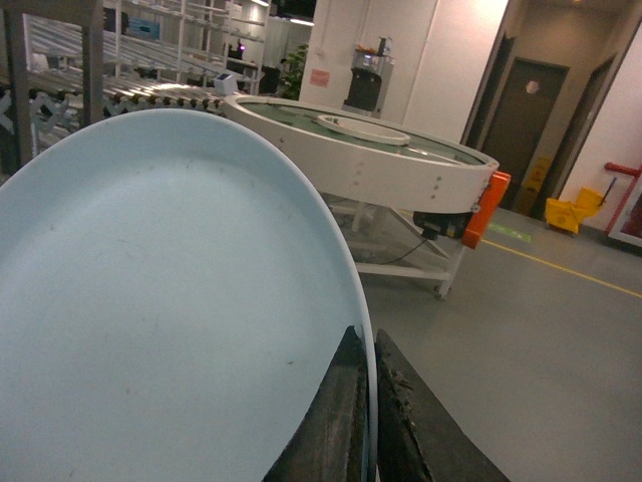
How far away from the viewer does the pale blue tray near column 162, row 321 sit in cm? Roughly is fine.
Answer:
Depth: 13 cm.
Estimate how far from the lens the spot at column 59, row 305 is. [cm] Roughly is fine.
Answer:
14 cm, roughly.
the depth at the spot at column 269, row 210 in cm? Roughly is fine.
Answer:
I'd say 13 cm.
